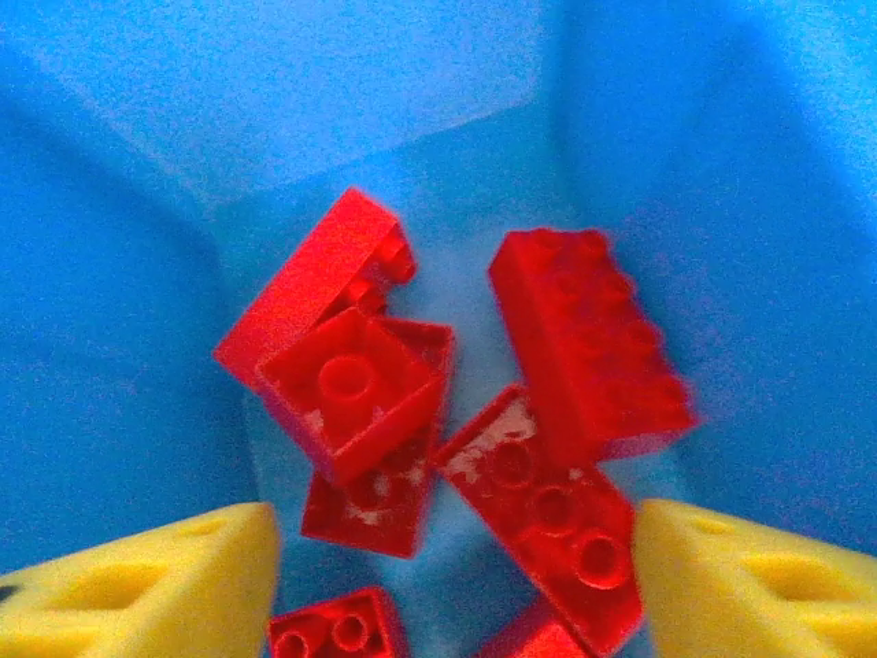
- For the tool to point directly at the blue bin @ (705, 130), does it move up or down in the camera picture?
- up
- In this picture, how far from the camera is the blue bin @ (705, 130)?
- 9.9 cm
